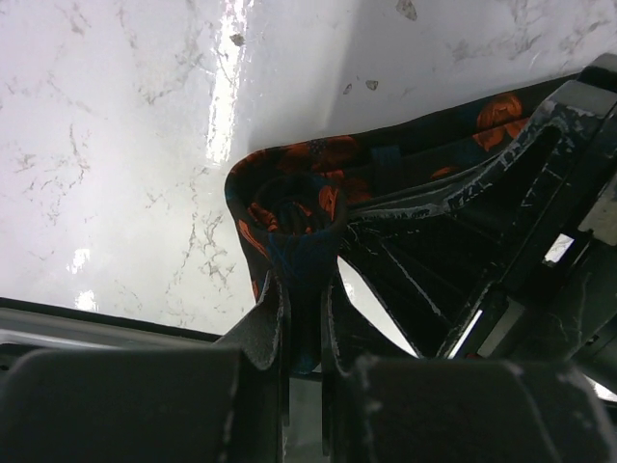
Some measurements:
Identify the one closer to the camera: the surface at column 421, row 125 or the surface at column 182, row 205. the surface at column 421, row 125
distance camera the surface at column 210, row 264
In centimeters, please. 23.2 centimeters
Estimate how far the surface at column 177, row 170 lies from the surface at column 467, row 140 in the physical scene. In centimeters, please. 14.6 centimeters
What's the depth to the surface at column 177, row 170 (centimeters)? 19.9 centimeters
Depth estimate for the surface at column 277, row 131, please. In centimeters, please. 18.8 centimeters
